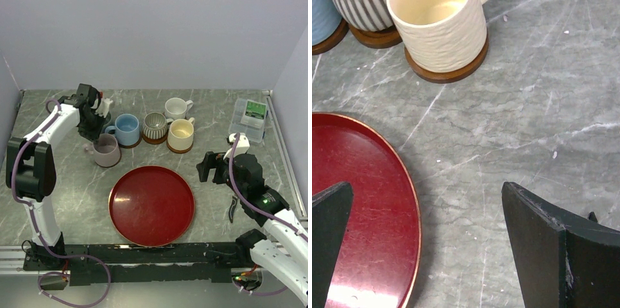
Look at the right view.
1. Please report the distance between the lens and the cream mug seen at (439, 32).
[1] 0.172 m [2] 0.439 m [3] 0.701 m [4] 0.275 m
4
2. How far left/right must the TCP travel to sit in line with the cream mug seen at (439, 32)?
0.007 m right
